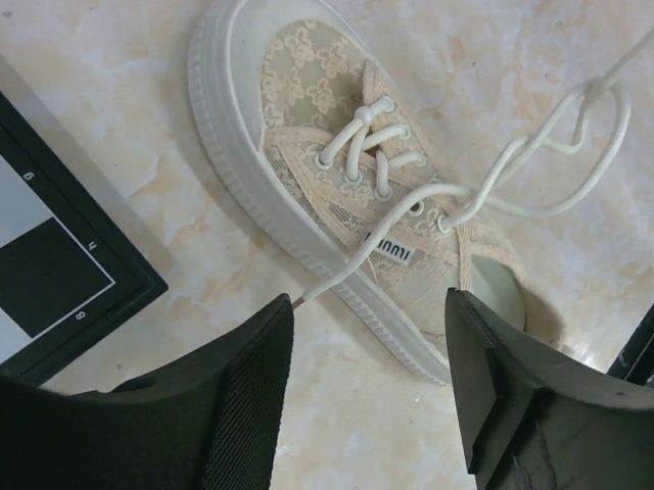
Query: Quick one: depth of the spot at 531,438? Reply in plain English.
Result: About 6.5 centimetres from the camera.
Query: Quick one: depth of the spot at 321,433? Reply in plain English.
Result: About 24.7 centimetres from the camera.
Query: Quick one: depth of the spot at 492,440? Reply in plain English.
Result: About 8.7 centimetres from the camera.
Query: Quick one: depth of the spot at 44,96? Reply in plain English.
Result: About 21.2 centimetres from the camera.
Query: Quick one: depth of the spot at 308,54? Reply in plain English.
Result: About 21.2 centimetres from the camera.
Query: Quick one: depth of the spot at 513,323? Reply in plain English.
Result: About 22.3 centimetres from the camera.
